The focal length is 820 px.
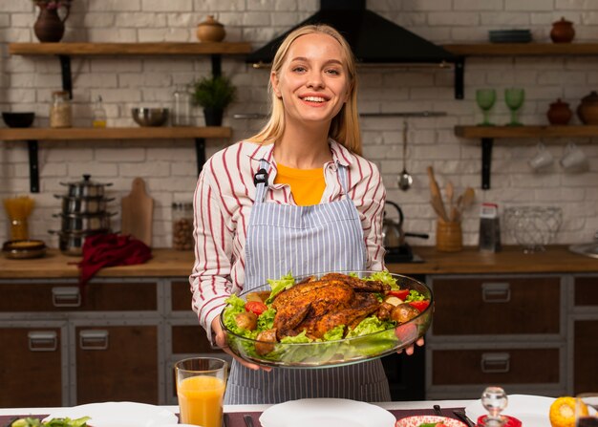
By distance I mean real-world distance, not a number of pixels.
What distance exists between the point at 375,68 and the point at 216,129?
94 centimetres

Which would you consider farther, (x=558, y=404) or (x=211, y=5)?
(x=211, y=5)

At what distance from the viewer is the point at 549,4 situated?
4516 mm

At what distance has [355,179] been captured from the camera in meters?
2.34

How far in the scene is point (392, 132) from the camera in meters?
4.55

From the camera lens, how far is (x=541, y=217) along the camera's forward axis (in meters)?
4.52

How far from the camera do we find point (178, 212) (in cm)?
449

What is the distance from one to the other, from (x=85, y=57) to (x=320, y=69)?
2.64 m

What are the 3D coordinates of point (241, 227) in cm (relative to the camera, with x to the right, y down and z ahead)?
(-16, 4, 226)

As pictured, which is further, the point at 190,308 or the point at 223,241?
the point at 190,308

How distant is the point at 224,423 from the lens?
1.81 m

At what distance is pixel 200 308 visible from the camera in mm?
2170

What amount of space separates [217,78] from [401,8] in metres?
1.08

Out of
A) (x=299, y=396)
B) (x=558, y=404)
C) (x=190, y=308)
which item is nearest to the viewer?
(x=558, y=404)

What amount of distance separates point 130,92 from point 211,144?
0.52m

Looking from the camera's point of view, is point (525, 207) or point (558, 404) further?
point (525, 207)

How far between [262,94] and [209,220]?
7.70ft

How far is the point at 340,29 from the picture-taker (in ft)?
13.1

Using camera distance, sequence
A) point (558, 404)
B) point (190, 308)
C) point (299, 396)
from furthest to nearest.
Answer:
point (190, 308) > point (299, 396) > point (558, 404)

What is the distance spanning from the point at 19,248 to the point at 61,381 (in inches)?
28.2

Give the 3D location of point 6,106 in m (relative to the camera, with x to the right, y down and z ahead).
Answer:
(-1.60, -0.58, 4.50)

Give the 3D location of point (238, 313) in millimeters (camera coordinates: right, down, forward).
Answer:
(-135, 224, 1837)

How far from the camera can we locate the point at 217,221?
226 cm
